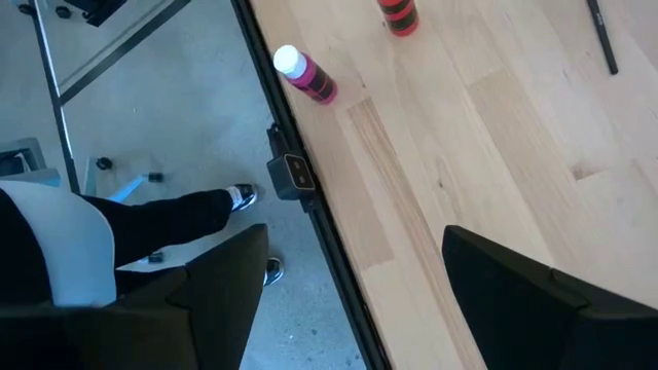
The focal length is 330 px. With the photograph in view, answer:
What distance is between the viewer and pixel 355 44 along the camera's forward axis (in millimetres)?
402

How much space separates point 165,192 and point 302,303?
2.882 feet

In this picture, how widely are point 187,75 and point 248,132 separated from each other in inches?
18.83

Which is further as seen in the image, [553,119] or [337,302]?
[337,302]

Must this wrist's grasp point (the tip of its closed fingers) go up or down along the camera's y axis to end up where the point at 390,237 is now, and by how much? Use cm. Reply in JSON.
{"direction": "down", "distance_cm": 4.3}

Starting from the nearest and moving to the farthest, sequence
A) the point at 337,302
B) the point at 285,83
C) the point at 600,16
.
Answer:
the point at 600,16 → the point at 285,83 → the point at 337,302

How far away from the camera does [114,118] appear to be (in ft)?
5.92

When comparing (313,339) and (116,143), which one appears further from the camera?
(116,143)

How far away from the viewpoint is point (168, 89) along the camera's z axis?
1.66 metres

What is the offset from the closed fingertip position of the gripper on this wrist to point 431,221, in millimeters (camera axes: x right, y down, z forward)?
(100, 23, 246)

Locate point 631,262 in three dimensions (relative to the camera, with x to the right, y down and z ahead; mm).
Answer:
(265, 70, 288)

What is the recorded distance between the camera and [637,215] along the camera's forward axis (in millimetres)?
289

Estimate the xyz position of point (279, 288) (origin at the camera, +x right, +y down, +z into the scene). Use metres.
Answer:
(-0.196, 0.432, 1.358)

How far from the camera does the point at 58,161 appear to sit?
1961 mm

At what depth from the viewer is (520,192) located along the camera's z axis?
0.32 meters

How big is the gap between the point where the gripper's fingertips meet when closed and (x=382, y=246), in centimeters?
27.4

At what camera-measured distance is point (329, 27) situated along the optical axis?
416mm

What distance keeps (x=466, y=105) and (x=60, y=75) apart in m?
2.51

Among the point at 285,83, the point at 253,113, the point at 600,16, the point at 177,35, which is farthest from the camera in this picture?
the point at 177,35

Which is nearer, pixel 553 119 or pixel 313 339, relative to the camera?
pixel 553 119

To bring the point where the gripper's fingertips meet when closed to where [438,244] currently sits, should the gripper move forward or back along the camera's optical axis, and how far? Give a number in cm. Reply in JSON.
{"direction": "forward", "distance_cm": 24.1}

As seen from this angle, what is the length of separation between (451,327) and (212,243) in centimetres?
130.5

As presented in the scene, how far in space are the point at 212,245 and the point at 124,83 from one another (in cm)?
105.1

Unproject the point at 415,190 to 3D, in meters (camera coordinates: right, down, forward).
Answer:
(0.097, 0.009, 0.363)

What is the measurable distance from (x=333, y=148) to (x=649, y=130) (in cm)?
29.7

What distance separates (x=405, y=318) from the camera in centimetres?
35.8

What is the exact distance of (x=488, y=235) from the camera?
13.10 inches
